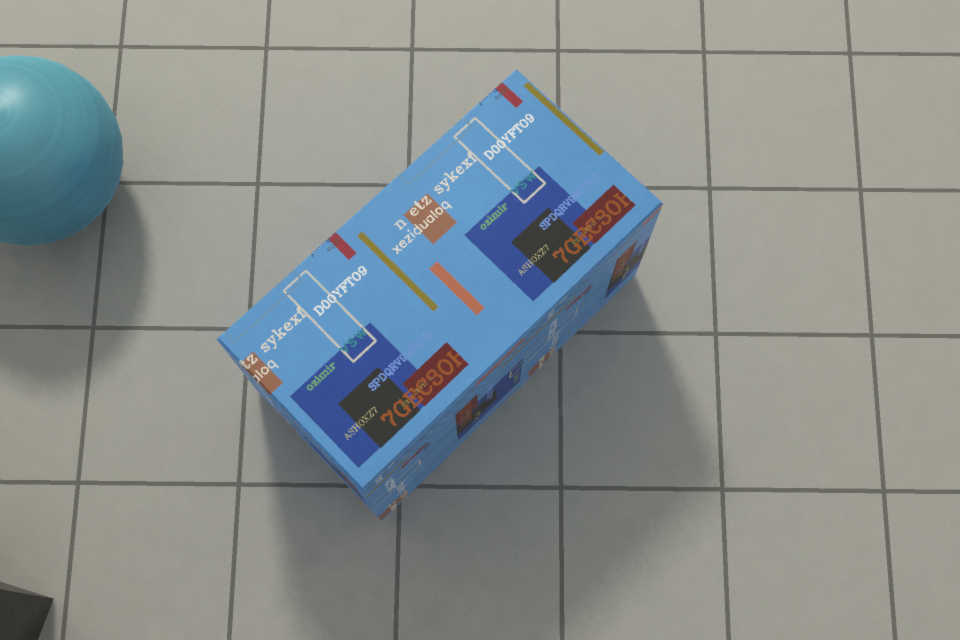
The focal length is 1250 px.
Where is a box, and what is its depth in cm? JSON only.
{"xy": [446, 292], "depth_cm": 38.5}
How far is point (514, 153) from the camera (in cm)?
39.8
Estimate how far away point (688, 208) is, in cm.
47.3
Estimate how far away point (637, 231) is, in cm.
39.6
